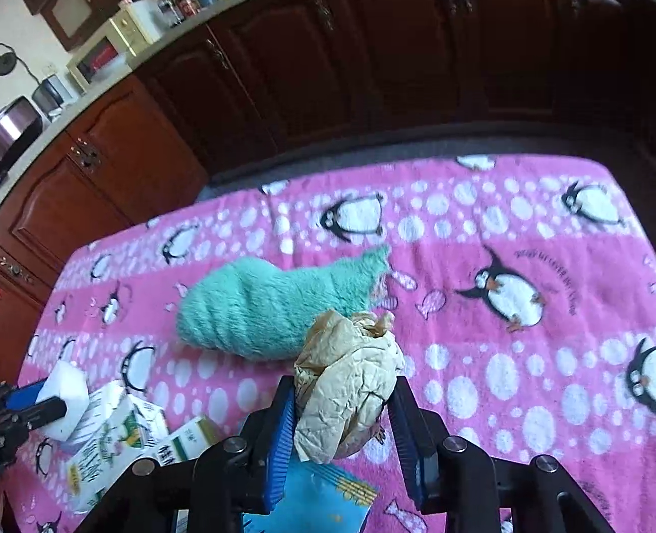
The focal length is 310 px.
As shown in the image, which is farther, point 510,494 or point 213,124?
point 213,124

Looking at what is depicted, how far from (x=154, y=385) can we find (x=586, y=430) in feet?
0.97

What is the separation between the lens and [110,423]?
0.16 m

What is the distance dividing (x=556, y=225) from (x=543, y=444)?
0.14 m

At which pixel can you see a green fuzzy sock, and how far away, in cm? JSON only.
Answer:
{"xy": [274, 302], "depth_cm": 16.5}

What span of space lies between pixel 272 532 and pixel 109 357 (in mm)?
257

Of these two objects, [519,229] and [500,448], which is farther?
[519,229]

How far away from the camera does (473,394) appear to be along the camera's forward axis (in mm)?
137

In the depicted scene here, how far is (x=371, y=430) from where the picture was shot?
0.330ft

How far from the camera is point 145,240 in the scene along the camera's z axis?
0.35 meters

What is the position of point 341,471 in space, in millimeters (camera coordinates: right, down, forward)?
(6, 93, 120)

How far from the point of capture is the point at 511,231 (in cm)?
18.4

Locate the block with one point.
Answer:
[67, 397]

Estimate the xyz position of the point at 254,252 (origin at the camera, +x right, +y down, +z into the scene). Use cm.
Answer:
(-6.1, -1.2, 25.5)

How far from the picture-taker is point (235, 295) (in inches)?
6.80

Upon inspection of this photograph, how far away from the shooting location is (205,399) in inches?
7.45

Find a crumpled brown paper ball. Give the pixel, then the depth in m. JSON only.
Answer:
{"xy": [345, 382], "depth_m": 0.098}

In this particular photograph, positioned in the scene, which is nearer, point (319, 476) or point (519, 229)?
point (319, 476)

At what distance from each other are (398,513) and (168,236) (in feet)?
1.12

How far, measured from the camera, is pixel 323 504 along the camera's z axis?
10.9cm
